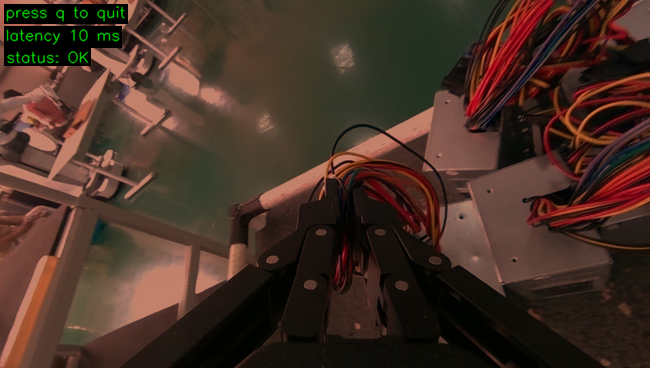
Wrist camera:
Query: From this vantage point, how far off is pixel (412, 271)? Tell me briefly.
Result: I'd say 10.1 cm.
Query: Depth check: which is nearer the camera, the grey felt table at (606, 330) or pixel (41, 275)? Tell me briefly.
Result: Looks like the grey felt table at (606, 330).
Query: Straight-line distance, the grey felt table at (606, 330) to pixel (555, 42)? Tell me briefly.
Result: I'd say 25.9 cm.
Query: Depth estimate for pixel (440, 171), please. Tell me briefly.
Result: Roughly 29.7 cm.
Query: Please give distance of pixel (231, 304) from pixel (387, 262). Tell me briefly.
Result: ~4.8 cm
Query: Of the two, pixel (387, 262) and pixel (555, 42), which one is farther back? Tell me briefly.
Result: Pixel (555, 42), it's more distant.
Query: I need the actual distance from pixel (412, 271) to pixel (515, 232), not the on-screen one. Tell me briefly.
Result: My estimate is 18.2 cm.
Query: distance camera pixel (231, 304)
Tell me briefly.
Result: Somewhere near 8.9 cm.
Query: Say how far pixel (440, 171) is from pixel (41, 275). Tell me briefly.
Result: 80.3 cm
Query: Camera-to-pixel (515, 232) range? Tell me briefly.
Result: Pixel (515, 232) sits about 24.3 cm away.
